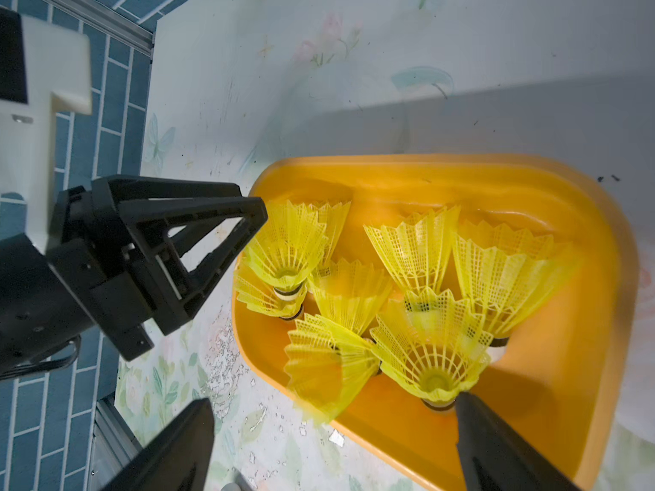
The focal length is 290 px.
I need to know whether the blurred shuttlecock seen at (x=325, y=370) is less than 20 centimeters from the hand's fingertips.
yes
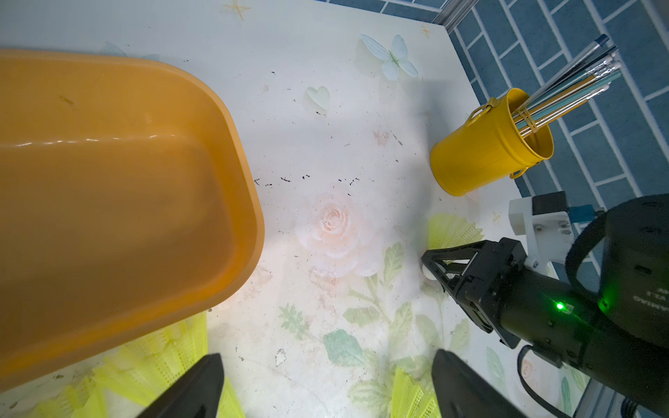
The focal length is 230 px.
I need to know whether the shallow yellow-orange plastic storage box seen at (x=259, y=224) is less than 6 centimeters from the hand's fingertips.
no
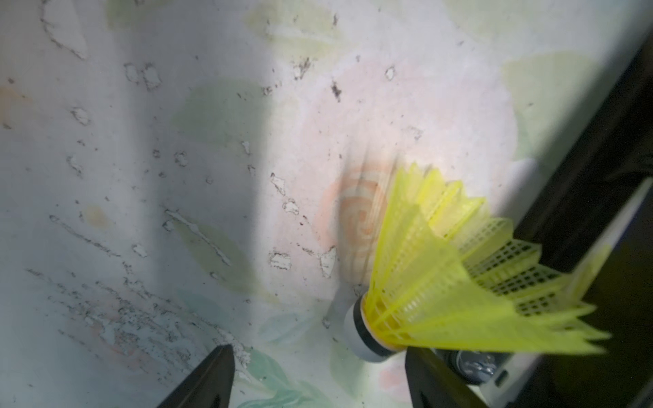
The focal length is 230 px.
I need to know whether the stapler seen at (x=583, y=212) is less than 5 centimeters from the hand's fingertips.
no
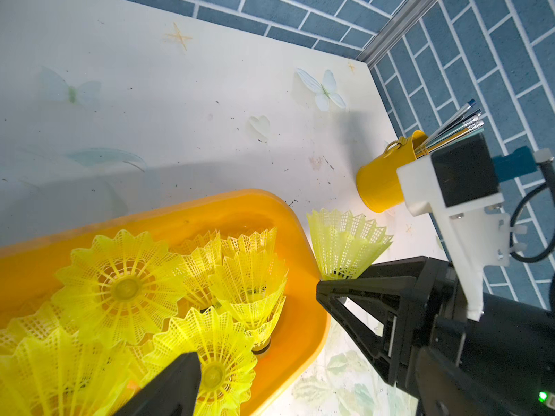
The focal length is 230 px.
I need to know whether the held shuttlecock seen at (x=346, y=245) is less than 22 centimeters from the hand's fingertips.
yes
